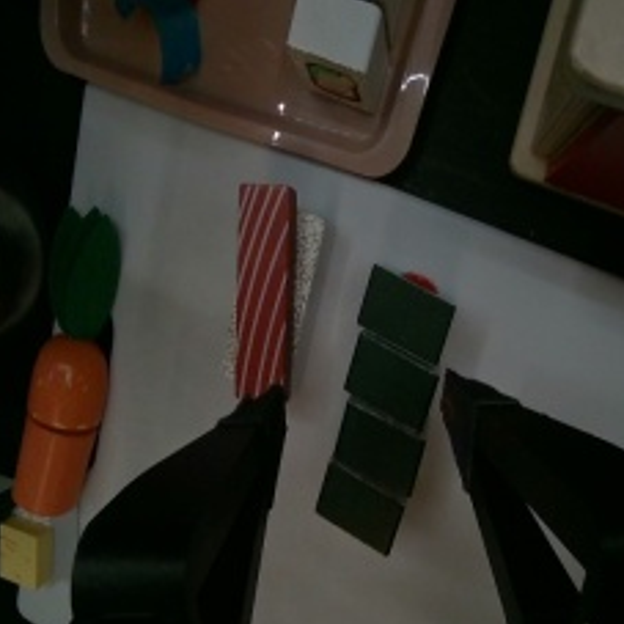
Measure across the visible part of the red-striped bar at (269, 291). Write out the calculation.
Real size ≈ 2.7 cm
Edges: (236, 290), (291, 292)
Apparent size = √((291 − 236)² + (292 − 290)²) = 55 px
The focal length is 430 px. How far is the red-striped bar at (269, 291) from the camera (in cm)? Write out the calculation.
Distance = focal length × real size / apparent size = 430 × 2.7 / 55 = 21.1 cm
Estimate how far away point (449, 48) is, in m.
0.21
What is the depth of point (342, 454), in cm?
19.9
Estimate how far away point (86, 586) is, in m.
0.07
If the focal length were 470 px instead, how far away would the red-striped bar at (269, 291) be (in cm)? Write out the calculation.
Distance = focal length × real size / apparent size = 470 × 2.7 / 55 = 23.1 cm
